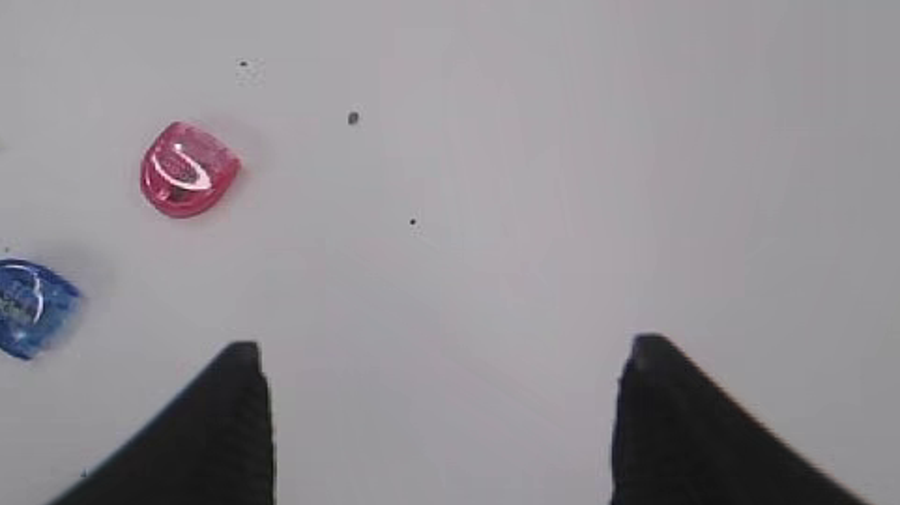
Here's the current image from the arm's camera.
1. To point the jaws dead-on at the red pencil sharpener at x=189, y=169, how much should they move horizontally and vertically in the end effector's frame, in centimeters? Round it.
11 left and 10 down
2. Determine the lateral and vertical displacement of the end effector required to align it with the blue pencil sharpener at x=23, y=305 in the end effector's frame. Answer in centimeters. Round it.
17 left and 14 down
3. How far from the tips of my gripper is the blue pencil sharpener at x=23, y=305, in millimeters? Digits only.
326
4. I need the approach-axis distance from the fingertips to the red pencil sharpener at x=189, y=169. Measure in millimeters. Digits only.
279
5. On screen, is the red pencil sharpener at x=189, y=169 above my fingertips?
yes
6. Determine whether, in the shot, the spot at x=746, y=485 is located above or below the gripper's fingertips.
below
